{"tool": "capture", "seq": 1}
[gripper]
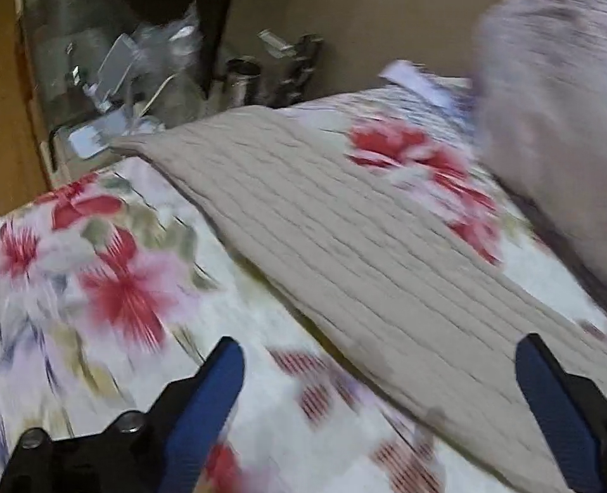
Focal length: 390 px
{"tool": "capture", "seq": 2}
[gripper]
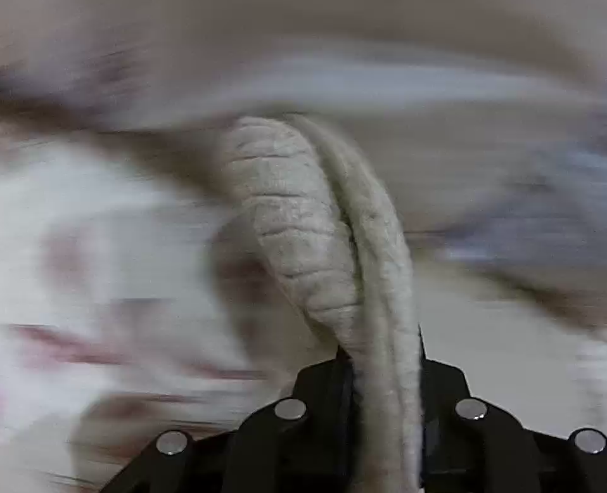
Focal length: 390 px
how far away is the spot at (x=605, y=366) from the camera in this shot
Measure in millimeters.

388

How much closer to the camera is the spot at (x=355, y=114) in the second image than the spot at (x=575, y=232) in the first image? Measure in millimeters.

80

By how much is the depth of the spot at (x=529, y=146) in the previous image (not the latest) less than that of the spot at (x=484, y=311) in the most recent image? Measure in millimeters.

47

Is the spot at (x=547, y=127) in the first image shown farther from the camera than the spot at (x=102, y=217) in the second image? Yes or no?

Yes.

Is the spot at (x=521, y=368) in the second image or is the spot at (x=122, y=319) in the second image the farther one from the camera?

spot at (x=521, y=368) in the second image

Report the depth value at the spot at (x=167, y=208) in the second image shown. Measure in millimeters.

178

